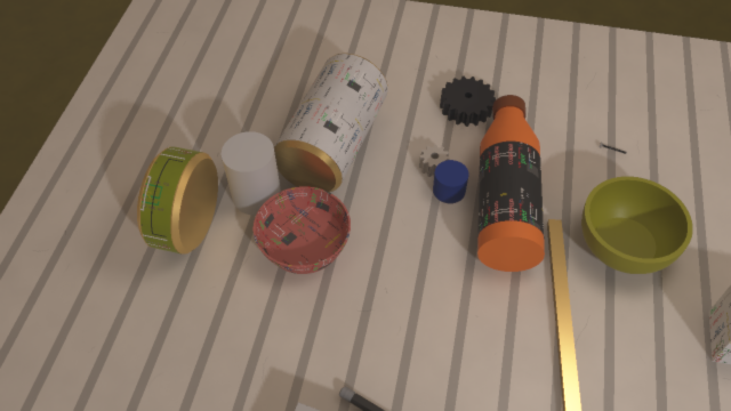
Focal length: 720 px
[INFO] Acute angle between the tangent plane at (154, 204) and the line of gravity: 48 degrees
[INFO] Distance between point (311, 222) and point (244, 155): 0.081 m
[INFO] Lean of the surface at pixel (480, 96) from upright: 90 degrees
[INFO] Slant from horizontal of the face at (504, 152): 20 degrees
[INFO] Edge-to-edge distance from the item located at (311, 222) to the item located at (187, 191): 0.042 m
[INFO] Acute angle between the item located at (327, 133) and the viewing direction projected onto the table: 22 degrees
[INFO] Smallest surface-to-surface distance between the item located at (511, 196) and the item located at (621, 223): 0.032 m
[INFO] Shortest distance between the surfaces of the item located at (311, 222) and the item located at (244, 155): 0.005 m
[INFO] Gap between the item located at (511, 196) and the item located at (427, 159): 0.027 m
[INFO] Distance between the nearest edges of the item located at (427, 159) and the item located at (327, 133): 0.051 m
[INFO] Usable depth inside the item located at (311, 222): 0.019 m
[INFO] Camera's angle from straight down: 36 degrees
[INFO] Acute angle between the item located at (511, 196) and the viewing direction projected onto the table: 7 degrees
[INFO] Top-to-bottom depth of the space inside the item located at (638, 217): 0.036 m
